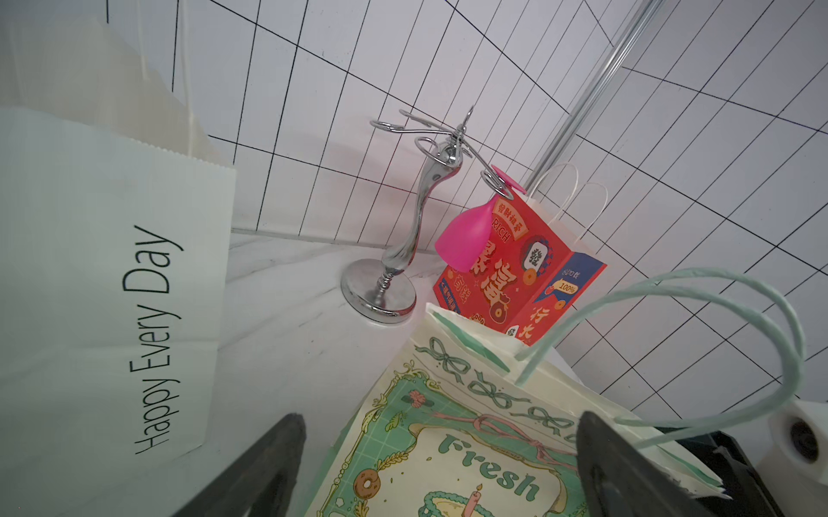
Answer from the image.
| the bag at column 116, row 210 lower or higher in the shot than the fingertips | Higher |
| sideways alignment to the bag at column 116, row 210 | Left 136 millimetres |
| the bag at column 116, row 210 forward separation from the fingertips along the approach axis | 60 millimetres |
